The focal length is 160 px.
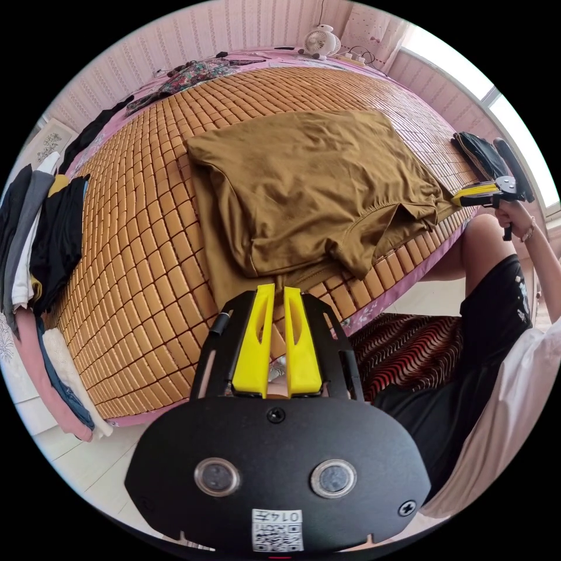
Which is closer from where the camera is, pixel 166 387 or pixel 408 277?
pixel 166 387

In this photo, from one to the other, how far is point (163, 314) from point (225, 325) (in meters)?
0.14

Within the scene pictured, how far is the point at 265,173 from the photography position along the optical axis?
175 mm

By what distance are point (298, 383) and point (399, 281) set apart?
218 millimetres

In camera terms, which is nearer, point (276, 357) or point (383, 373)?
point (276, 357)

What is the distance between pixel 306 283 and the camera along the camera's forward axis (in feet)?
0.56

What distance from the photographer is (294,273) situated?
0.17 meters

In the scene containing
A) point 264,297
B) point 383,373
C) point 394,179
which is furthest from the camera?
point 383,373

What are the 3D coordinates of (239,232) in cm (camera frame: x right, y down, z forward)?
(-4.4, -5.6, 16.5)

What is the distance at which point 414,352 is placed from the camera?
0.915ft

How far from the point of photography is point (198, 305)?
0.551ft

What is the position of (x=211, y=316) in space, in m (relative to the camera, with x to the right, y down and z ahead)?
(-0.076, 0.033, 0.167)

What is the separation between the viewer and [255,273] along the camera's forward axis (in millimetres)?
165

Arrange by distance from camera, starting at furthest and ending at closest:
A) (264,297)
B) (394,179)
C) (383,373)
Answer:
1. (383,373)
2. (394,179)
3. (264,297)

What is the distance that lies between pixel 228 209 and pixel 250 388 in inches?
6.85

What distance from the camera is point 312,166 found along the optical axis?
185 millimetres

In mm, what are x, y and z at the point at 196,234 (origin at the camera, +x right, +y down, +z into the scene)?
(-101, -61, 175)

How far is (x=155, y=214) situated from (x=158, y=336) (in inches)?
6.49

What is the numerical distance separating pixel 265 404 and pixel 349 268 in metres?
0.16

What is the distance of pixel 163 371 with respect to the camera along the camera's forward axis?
159 mm

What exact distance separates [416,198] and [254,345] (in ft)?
1.02

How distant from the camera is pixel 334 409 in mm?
46

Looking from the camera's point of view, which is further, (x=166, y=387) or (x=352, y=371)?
(x=166, y=387)
